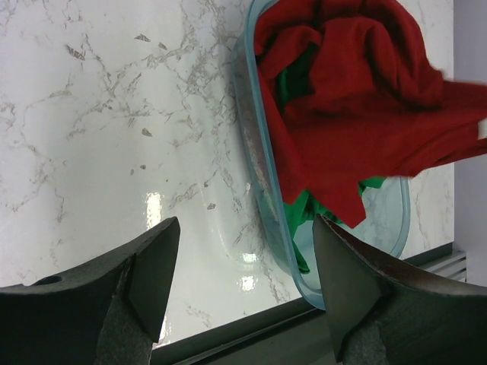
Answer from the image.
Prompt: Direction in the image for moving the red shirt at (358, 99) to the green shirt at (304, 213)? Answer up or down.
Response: down

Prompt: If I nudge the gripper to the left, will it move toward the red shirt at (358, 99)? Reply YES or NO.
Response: NO

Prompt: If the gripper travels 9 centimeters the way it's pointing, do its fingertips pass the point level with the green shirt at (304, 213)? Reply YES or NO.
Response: NO

